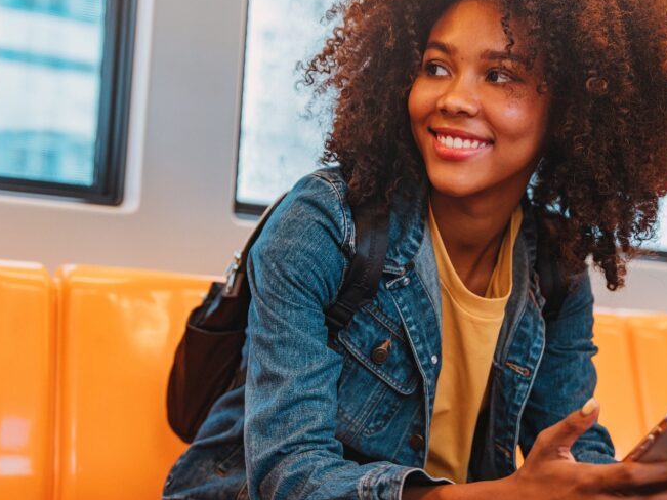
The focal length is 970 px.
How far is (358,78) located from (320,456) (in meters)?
0.65

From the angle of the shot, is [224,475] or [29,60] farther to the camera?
[29,60]

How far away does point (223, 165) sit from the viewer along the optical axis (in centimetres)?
267

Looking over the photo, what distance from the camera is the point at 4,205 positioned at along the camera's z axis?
8.07 feet

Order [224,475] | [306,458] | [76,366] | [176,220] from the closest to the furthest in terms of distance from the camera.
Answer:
[306,458] → [224,475] → [76,366] → [176,220]

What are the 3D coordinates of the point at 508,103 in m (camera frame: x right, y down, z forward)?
(0.27, -0.22, 1.48)

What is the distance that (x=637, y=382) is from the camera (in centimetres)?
239

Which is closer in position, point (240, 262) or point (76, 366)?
point (240, 262)

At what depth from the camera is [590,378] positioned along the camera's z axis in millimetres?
1702

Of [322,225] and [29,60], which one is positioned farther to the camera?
[29,60]

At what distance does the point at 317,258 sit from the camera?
1.35 meters

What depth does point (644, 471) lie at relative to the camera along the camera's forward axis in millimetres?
1129

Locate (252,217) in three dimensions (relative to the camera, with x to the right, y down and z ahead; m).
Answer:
(-0.24, -0.10, 2.86)

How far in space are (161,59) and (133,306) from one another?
2.80ft

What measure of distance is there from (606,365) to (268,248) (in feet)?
4.22

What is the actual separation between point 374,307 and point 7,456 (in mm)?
835

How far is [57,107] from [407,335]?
167cm

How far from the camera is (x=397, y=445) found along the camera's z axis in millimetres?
1467

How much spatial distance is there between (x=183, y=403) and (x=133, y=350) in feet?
1.43

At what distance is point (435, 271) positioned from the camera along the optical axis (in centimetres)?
149

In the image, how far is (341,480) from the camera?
123cm

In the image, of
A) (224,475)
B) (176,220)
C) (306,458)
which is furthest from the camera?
(176,220)

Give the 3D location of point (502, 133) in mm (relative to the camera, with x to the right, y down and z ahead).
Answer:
(260, -179, 1478)
